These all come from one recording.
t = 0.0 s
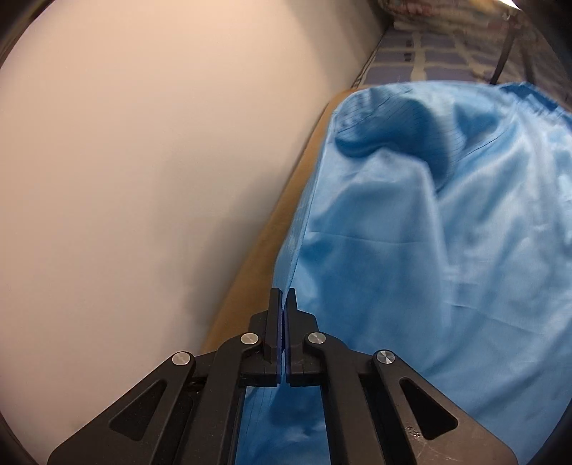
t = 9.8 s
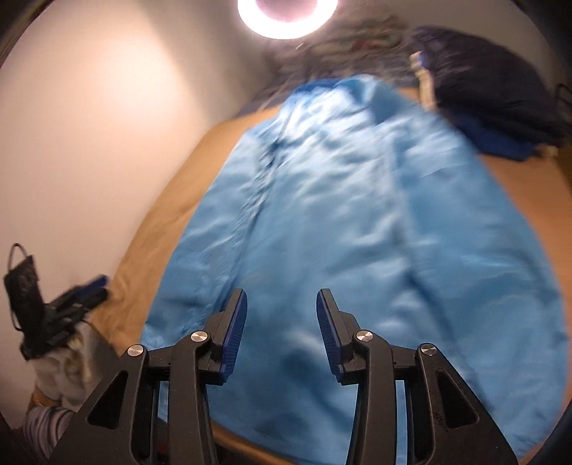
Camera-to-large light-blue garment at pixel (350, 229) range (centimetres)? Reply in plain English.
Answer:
About 27.1 centimetres.
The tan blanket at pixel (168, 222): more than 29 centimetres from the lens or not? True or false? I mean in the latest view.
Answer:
true
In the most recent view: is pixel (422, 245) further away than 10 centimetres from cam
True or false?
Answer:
true
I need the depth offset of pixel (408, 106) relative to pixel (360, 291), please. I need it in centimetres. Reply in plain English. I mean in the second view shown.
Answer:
That's about 12.2 centimetres.
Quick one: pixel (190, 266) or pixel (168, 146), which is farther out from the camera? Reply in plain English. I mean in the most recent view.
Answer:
The farther one is pixel (168, 146).
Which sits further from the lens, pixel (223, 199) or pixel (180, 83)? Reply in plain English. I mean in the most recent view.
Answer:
Pixel (180, 83) is the farther one.
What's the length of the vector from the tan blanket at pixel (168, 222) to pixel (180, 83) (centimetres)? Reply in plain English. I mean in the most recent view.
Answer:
They're about 52.6 centimetres apart.
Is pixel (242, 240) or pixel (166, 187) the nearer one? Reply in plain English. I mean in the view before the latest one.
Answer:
It looks like pixel (166, 187) is nearer.
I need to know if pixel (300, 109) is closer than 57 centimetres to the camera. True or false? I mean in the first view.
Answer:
true
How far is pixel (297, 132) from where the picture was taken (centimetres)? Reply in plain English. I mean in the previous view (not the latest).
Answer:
34.7 centimetres, roughly.
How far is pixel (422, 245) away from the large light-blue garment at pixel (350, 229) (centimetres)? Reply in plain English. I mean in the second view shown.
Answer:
That's roughly 9.5 centimetres.
